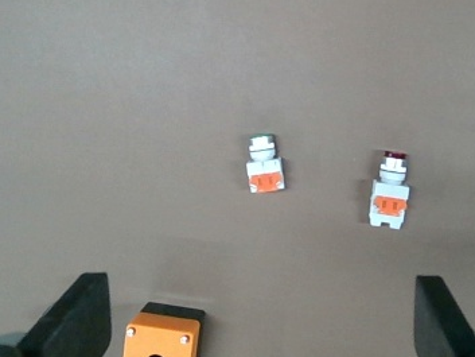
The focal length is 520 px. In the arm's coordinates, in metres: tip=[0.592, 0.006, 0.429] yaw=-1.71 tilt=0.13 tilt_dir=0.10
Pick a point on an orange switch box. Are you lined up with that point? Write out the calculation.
Orange switch box: pixel (163, 337)
Spot straight below the gripper: (298, 176)
Error right in the image: about -0.144 m
Error up in the image: about -0.162 m
Image right, in the arm's axes = (cos(yaw), sin(yaw)) = (cos(-1.71), sin(-1.71)) = (-0.139, -0.990)
Image up, in the arm's axes = (-sin(yaw), cos(yaw)) = (0.990, -0.139)
Move = error right * image right + error up * image up = -0.144 * (-0.139, -0.990) + (-0.162) * (0.990, -0.139) = (-0.140, 0.165) m
Target = tip + move = (0.592, 0.006) + (-0.140, 0.165) = (0.452, 0.171) m
Length of the move = sqrt((-0.140)^2 + 0.165^2) = 0.216 m
Lined up (within 0.02 m)? 0.216 >= 0.02, so no
